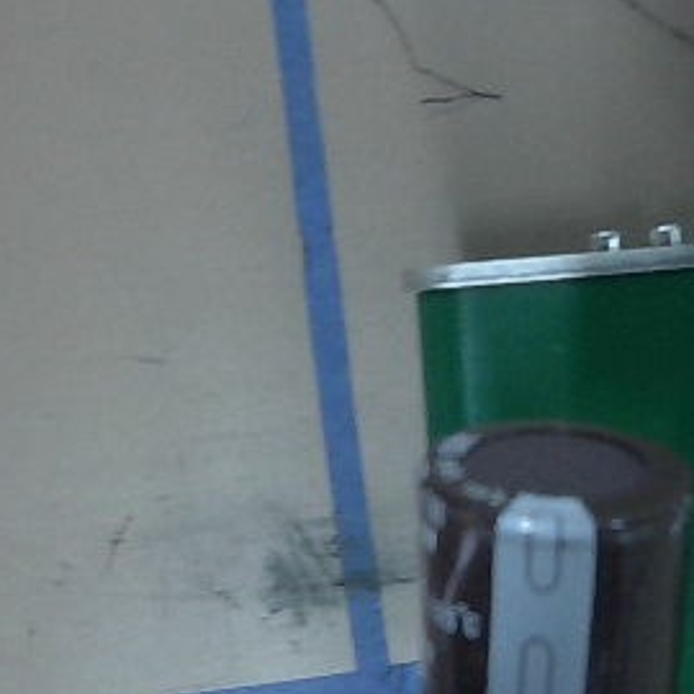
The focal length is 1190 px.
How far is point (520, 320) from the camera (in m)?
0.273
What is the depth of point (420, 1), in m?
0.339
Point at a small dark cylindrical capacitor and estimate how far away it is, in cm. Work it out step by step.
Pixel: (556, 523)
Edge pixels: (424, 680), (674, 687)
Size in the image = √((674 − 424)² + (687 − 680)²) = 250 px
Physical size ≈ 3.0 cm
Depth = focal length × physical size ÷ size in the image = 1190 × 3.0 ÷ 250 = 14.3 cm
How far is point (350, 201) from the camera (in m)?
0.342
